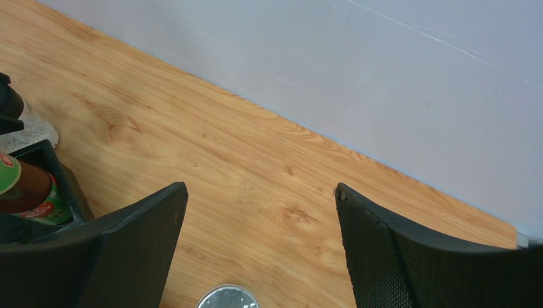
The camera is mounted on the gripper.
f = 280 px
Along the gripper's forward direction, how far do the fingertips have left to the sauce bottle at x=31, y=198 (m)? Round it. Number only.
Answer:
0.06
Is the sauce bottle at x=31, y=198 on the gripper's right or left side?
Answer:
left
